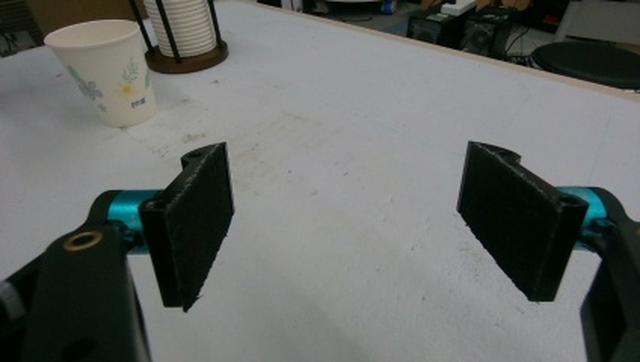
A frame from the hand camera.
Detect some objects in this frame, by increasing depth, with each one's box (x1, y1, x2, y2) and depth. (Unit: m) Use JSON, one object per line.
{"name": "white paper cup", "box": [44, 20, 157, 127], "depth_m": 0.270}
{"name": "stack of paper cups", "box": [143, 0, 216, 57], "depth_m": 0.396}
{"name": "black wire cup holder", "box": [130, 0, 228, 74], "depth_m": 0.411}
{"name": "black round stool", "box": [531, 42, 640, 90], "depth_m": 0.909}
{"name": "black speaker", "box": [406, 6, 471, 50], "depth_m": 1.449}
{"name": "black speaker", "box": [460, 6, 518, 59], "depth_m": 1.490}

